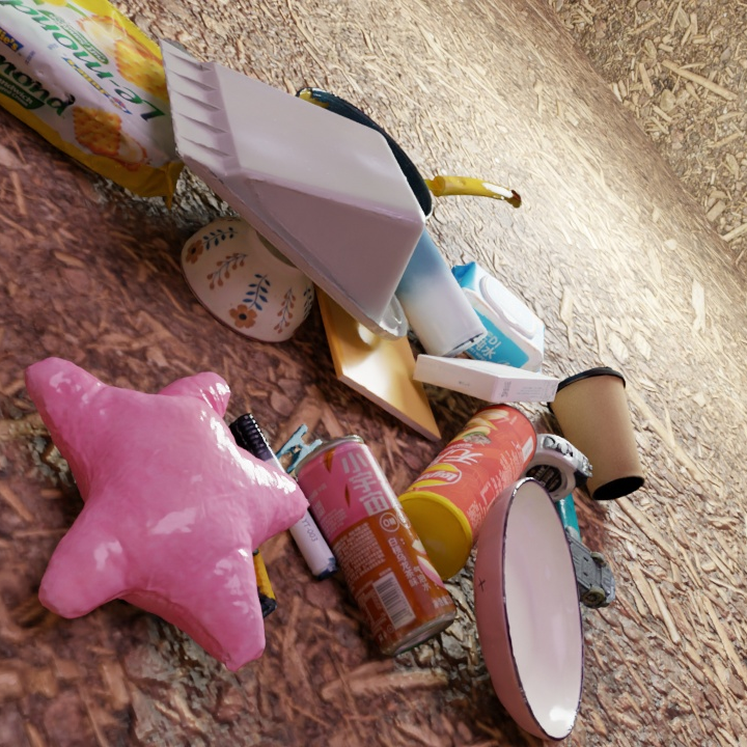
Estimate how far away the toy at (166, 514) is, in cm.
54.5
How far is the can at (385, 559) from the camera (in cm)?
66.0
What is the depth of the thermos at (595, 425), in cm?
104.9
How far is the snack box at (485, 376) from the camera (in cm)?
91.9
